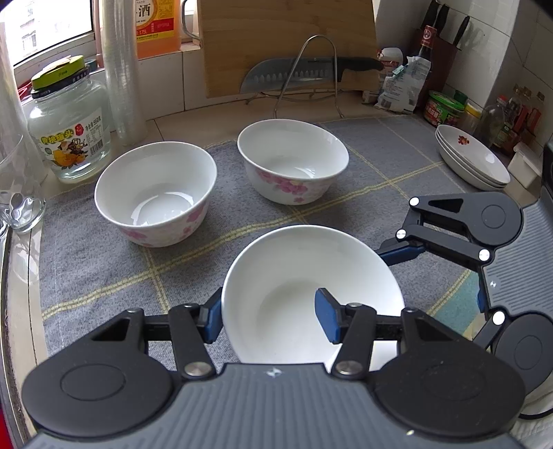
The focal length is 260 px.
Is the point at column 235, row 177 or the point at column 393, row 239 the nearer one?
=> point at column 393, row 239
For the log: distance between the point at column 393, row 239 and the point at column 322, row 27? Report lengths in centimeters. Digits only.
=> 37.7
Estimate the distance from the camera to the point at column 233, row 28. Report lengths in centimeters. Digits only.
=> 26.4
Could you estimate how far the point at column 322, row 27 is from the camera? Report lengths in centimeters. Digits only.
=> 32.1
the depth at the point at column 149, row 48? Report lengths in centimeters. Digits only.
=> 27.4
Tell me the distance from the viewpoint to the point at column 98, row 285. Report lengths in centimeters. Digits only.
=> 17.8
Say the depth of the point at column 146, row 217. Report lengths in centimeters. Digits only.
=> 22.8
